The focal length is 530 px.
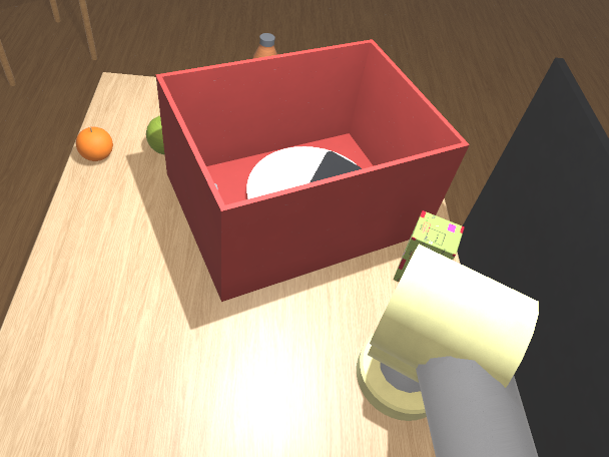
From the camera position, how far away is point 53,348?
755 mm

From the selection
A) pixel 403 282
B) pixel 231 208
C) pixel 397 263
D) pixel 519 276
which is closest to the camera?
pixel 403 282

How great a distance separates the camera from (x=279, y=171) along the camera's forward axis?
1019 mm

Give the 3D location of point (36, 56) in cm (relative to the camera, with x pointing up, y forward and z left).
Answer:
(79.8, 244.3, 124.5)

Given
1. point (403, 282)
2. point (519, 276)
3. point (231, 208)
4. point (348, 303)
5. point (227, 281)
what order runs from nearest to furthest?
point (403, 282) → point (231, 208) → point (227, 281) → point (348, 303) → point (519, 276)

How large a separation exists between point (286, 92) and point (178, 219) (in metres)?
0.303

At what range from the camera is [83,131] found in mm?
958

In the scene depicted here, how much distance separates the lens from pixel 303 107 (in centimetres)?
101.1

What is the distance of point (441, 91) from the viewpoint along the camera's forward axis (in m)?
2.653

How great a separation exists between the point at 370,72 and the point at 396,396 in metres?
0.585

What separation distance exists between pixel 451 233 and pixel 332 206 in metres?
0.201

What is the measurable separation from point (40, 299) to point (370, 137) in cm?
65.6

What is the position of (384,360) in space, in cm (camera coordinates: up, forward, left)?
(-17.1, 68.6, -10.3)

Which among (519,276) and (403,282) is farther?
(519,276)

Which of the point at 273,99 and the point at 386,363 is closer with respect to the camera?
the point at 386,363

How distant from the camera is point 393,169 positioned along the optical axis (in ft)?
2.518

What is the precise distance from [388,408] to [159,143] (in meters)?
0.612

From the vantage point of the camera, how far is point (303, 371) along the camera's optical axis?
77.9cm

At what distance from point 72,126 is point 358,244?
1722 mm

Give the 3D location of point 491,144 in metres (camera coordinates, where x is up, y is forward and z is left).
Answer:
(0.386, 2.433, -0.862)

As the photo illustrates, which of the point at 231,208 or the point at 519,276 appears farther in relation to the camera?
the point at 519,276

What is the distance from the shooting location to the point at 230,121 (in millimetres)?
956

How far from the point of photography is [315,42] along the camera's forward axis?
2.800m
